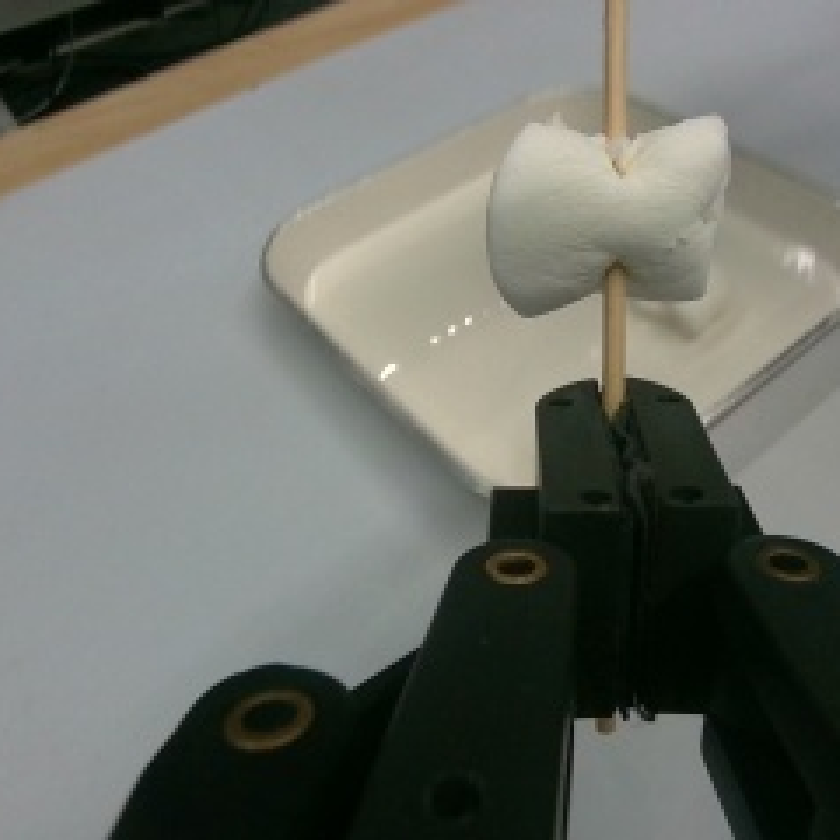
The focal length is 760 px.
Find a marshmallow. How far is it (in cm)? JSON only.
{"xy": [582, 218], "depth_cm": 10.1}
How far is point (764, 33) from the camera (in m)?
0.346
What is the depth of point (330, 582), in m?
0.185
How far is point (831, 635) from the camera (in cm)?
6.3
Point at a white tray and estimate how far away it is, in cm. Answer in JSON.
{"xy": [372, 260], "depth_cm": 25.8}
